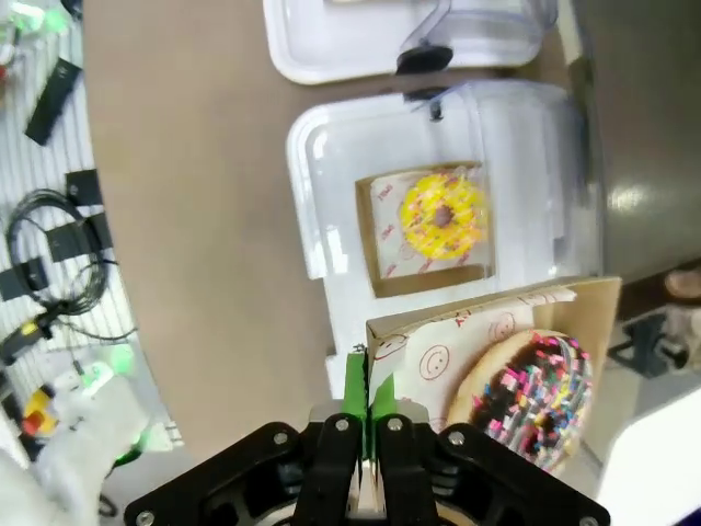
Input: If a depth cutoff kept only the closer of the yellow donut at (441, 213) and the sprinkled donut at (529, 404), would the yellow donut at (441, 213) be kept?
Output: No.
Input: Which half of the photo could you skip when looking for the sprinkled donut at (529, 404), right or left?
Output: Left.
